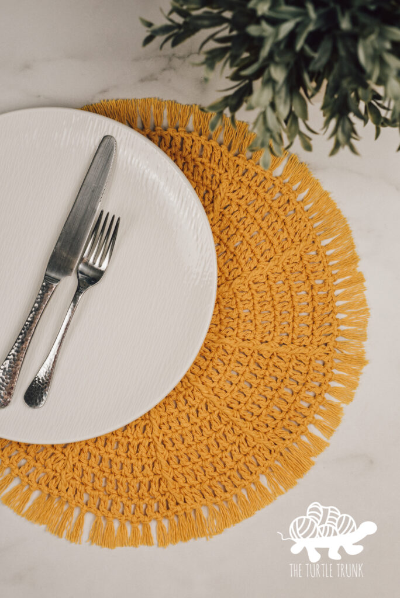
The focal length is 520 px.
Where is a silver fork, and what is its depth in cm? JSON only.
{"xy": [84, 282], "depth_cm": 43.3}
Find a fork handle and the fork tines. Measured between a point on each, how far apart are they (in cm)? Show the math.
Fork handle: at (51, 361), depth ≈ 43.7 cm
Fork tines: at (102, 242), depth ≈ 43.1 cm
Gap in the image plane ≈ 10.9 cm
Depth gap = 43.7 − 43.1 = 0.6 cm
Straight-line distance = √(gap in the image plane² + depth gap²) = √(10.9² + 0.6²) = 10.9 cm
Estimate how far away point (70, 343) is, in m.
0.44
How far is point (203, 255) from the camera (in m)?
0.43
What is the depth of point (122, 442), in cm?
46.9
